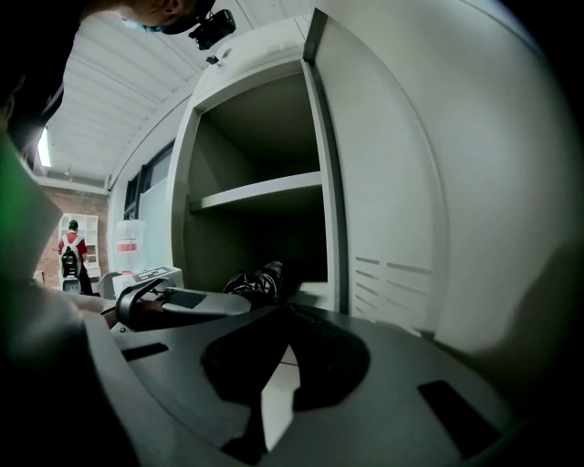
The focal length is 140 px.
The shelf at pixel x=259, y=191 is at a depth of 202mm.
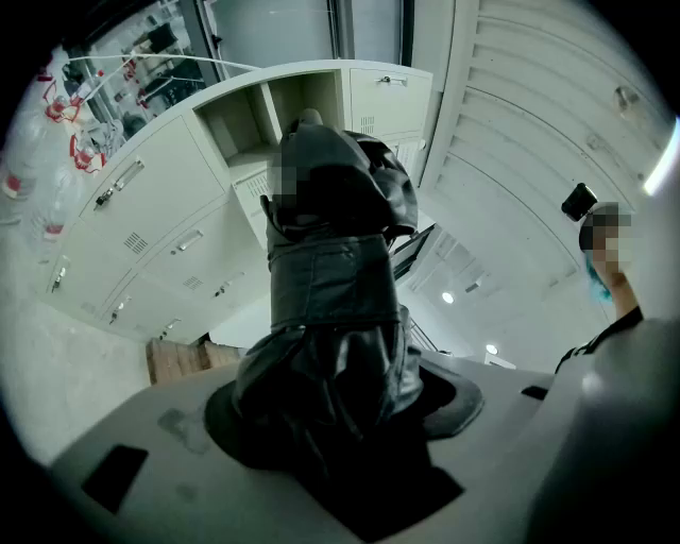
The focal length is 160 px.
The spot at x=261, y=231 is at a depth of 399mm.
